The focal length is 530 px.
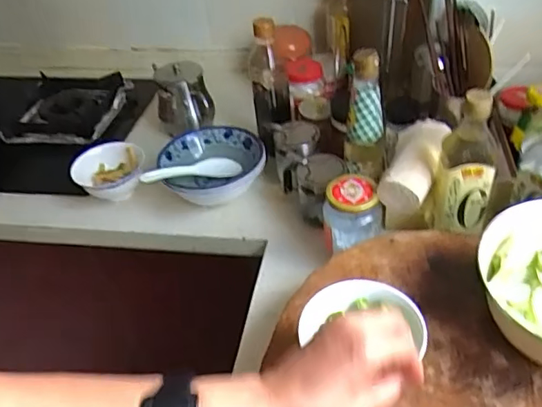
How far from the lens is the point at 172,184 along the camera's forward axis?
2.788 feet

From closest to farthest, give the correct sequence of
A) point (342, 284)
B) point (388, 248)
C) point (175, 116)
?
point (342, 284) → point (388, 248) → point (175, 116)

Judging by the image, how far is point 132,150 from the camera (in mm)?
969

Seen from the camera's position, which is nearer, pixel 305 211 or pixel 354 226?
pixel 354 226

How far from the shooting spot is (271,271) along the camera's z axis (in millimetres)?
792

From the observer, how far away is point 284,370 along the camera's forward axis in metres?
0.36

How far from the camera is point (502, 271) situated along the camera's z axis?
1.771 feet

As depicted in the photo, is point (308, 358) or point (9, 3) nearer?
point (308, 358)

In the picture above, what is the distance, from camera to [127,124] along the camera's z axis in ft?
4.07

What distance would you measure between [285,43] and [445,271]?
1.973 feet

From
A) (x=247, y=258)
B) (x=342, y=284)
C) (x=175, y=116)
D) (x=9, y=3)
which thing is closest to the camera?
(x=342, y=284)

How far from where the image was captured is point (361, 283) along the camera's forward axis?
537 millimetres

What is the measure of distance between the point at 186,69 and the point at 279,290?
0.48m

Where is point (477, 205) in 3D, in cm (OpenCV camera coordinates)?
(28.1, 0.3, 70.1)

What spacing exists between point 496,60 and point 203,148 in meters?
0.51

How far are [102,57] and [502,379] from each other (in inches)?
44.27

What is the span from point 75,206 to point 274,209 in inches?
13.73

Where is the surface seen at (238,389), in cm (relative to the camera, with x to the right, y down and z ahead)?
(-2.1, 12.3, 34.7)

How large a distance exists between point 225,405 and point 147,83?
1.03 m

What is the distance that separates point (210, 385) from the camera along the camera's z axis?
34.9cm

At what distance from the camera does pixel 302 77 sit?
990 mm

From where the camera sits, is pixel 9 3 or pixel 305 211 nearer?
pixel 305 211

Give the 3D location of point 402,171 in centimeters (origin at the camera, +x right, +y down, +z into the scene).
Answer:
(17.7, -4.4, 70.2)
